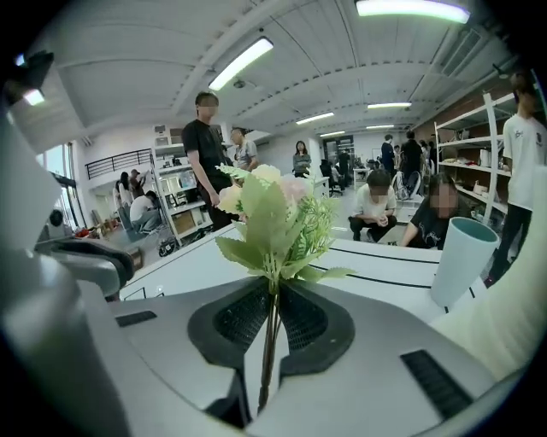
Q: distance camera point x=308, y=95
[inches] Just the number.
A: 101.1
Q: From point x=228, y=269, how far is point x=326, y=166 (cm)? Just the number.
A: 382.6
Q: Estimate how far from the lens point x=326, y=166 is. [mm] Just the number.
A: 3444
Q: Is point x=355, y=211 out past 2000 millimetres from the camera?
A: No
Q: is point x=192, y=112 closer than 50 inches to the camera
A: No
